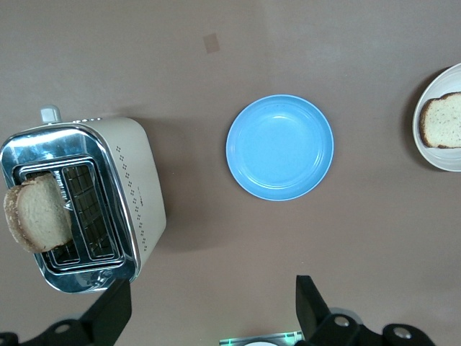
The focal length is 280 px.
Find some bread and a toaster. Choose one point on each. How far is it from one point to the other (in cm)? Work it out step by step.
Bread: pixel (37, 216), depth ≈ 36.3 cm
Toaster: pixel (99, 160), depth ≈ 36.6 cm
Gap across the image ≈ 10.9 cm
Depth gap = 36.6 − 36.3 = 0.3 cm
Straight-line distance = √(gap across the image² + depth gap²) = √(10.9² + 0.3²) = 10.9 cm
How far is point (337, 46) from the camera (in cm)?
49.4
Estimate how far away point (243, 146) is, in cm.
53.4
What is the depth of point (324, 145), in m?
0.525
